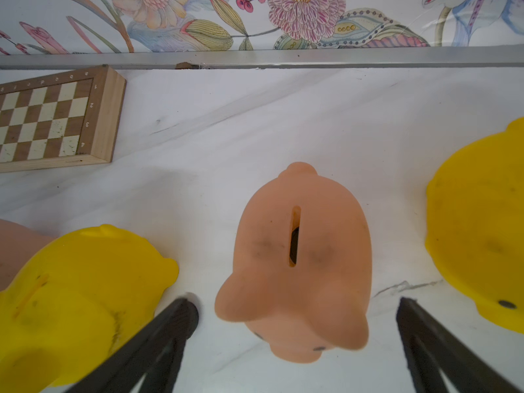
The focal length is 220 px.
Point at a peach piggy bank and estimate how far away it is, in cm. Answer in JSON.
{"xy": [295, 289], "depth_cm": 11.7}
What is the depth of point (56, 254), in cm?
16.2
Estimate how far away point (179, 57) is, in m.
0.332
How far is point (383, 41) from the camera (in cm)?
27.6
